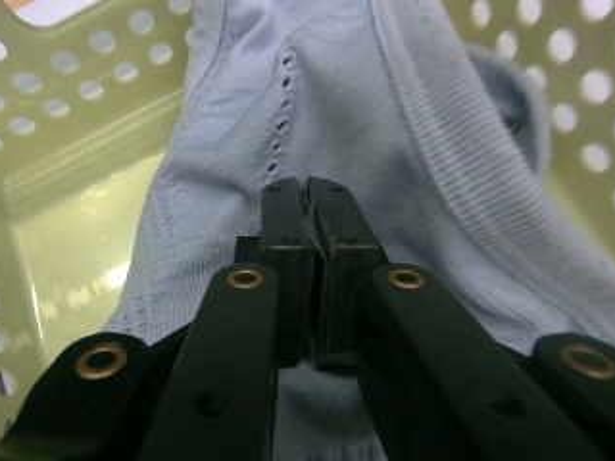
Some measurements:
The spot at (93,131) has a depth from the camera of 166 millimetres.
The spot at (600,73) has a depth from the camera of 121 millimetres.
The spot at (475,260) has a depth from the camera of 113 millimetres.
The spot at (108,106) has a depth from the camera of 160 millimetres.
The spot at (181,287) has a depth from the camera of 107 millimetres.
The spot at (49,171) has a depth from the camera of 166 millimetres.
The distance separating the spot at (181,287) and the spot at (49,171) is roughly 103 millimetres.
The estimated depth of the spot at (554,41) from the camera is 129 millimetres.
